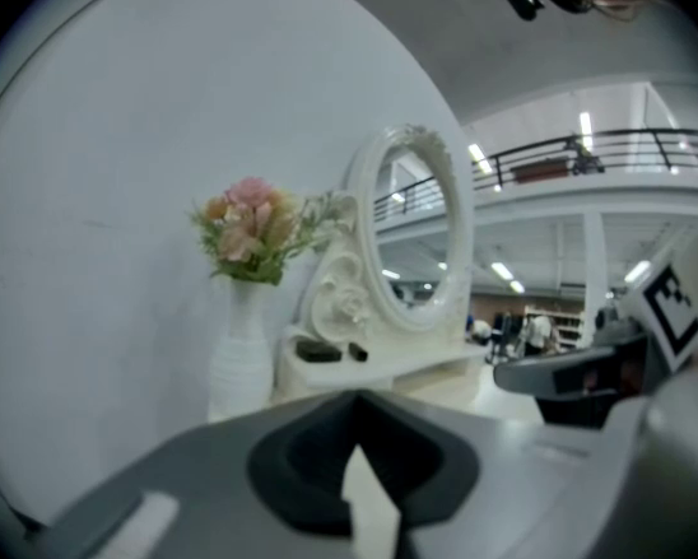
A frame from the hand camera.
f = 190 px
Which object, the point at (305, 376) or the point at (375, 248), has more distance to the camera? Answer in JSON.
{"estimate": "point at (375, 248)"}

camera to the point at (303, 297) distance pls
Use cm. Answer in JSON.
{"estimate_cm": 37.2}

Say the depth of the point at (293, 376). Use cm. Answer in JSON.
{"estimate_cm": 26.3}

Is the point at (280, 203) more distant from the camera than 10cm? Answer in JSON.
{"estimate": true}

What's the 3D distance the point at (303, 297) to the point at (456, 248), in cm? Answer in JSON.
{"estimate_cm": 61.6}

